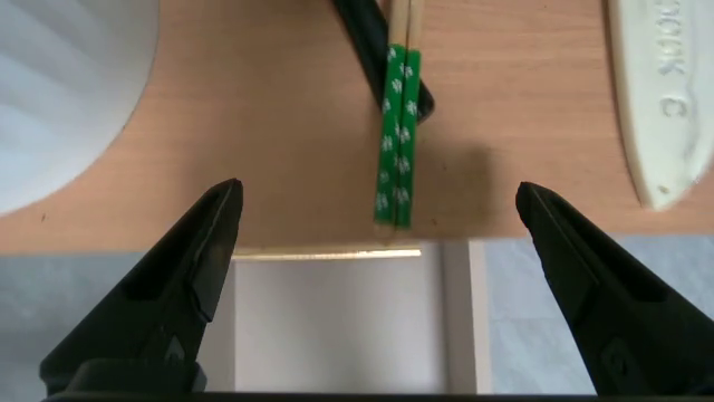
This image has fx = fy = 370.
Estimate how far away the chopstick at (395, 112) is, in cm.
15.7
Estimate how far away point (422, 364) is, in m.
0.529
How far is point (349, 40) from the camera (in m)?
0.158
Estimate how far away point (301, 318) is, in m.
0.540
